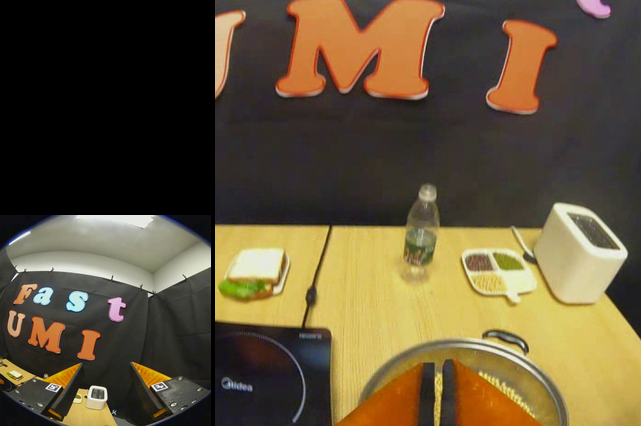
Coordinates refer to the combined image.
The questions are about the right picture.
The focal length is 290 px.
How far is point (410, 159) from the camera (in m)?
0.633
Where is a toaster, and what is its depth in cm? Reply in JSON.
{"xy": [578, 253], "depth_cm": 47.7}
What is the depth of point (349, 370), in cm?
35.3
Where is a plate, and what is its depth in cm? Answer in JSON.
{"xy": [280, 283], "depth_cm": 46.6}
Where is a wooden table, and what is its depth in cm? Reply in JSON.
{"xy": [383, 298], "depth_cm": 49.5}
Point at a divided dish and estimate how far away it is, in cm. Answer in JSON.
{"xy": [497, 270], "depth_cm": 59.0}
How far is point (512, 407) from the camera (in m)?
0.092
